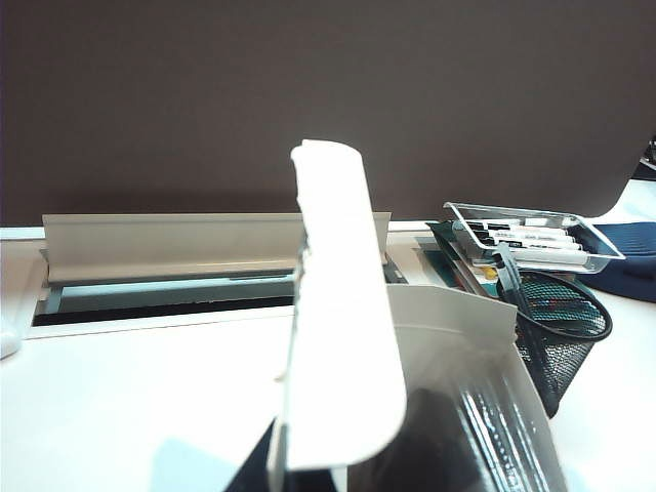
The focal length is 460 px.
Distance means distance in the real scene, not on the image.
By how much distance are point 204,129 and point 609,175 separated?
23.12 inches

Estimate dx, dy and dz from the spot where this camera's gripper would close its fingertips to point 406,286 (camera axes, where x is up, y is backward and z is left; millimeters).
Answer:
(21, -105, -39)

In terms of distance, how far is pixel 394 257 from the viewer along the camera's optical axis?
0.586m

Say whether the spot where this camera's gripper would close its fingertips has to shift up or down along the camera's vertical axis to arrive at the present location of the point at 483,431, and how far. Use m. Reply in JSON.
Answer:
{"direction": "down", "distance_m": 0.040}

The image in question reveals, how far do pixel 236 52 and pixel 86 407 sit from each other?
32.9 centimetres

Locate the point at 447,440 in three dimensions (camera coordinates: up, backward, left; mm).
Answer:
(-85, -205, -48)

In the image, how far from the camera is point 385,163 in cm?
56.5

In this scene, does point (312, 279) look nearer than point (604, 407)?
Yes

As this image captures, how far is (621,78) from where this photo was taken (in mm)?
603

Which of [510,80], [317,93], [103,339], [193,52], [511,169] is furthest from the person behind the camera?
[511,169]

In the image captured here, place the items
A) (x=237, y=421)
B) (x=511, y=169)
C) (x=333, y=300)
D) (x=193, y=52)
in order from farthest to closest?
(x=511, y=169)
(x=193, y=52)
(x=237, y=421)
(x=333, y=300)

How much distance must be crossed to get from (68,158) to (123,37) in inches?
5.08

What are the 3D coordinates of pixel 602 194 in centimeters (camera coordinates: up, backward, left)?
(8.1, -71.8, -40.7)

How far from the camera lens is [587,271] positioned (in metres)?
0.513

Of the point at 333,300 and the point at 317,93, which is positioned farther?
the point at 317,93

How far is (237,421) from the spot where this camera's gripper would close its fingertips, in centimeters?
27.8

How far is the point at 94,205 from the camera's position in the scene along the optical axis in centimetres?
48.5

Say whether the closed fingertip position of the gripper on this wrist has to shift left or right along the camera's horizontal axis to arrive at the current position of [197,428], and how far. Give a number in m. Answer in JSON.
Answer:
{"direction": "left", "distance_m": 0.092}

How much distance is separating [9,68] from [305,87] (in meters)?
0.261

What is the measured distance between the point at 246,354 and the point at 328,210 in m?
0.313

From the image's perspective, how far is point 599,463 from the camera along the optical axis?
1.214 ft

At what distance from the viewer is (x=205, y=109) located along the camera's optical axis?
0.463m

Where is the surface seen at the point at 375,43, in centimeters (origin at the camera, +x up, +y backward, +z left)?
(20.9, -47.9, -4.0)

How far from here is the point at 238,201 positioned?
0.533 meters

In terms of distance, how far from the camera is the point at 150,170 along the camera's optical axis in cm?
48.2

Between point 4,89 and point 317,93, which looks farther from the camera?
point 317,93

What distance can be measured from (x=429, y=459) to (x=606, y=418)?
29.5 cm
